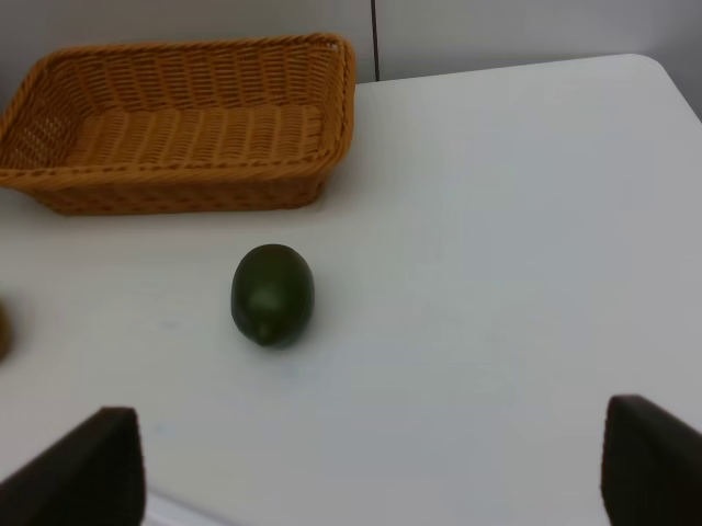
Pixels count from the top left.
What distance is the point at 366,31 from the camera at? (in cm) It's 64.8 cm away.
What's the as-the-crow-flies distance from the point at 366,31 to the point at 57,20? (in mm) That's roughly 303 mm.
